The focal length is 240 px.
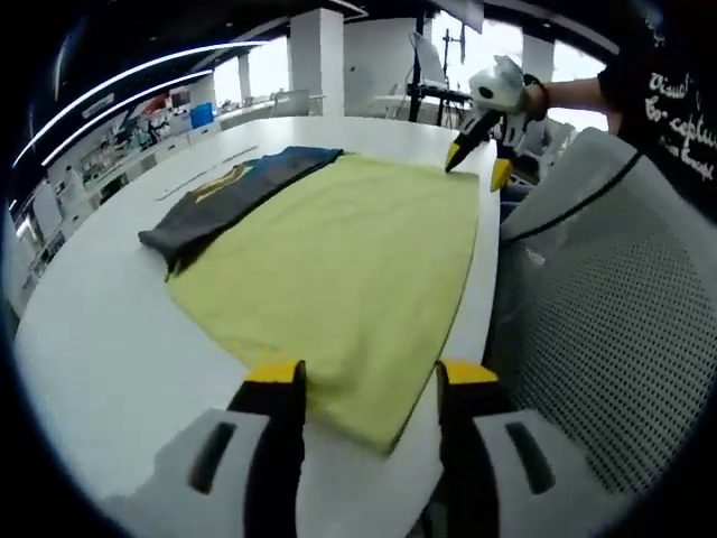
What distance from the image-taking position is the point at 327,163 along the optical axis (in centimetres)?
36.8

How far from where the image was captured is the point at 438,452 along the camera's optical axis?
0.310 feet

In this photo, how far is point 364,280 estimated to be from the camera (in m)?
0.184

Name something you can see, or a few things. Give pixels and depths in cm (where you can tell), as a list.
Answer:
- grey mesh chair [594,313]
- white round table [101,336]
- large yellow cloth [347,258]: 20.2 cm

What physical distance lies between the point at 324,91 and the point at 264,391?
4.743 m

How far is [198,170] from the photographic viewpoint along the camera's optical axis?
1.424 feet

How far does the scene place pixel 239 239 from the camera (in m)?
0.223

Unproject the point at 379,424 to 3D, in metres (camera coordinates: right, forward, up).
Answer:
(0.006, 0.109, -0.088)

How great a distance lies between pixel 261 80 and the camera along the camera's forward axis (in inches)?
161.94

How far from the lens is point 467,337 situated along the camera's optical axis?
0.482 feet

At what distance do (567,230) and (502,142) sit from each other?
183 mm

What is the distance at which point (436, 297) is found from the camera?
0.566 feet

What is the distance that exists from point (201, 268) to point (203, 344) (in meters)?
0.087

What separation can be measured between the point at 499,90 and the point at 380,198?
22.5cm

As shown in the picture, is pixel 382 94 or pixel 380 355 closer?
pixel 380 355

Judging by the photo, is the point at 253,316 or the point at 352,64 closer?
the point at 253,316

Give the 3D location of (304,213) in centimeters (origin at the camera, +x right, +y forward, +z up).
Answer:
(-7.2, 25.6, 5.7)

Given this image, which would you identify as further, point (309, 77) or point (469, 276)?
point (309, 77)
